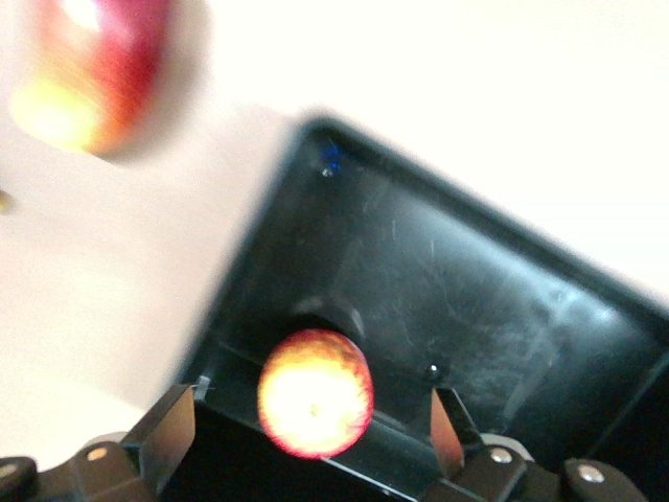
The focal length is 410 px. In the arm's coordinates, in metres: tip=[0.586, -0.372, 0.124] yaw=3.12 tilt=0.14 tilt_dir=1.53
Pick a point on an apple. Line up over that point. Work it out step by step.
Apple: at (315, 387)
Spot straight below the gripper: (323, 303)
Gap right in the image ≈ -0.003 m
Gap up in the image ≈ -0.026 m
Image right, in the arm's axes = (cos(yaw), sin(yaw)) = (cos(3.12), sin(3.12)) = (-1.000, 0.022)
Image up, in the arm's axes = (-sin(yaw), cos(yaw)) = (-0.022, -1.000)
Move = gap right · image right + gap up · image up = -0.003 · (-1.000, 0.022) + (-0.026) · (-0.022, -1.000) = (0.004, 0.026) m
New position = tip + move = (0.586, -0.372) + (0.004, 0.026) = (0.590, -0.346) m
Length of the move = √(0.004² + 0.026²) = 0.026 m
Lined up before moving (within 0.02 m)? 0.026 ≥ 0.02, so no
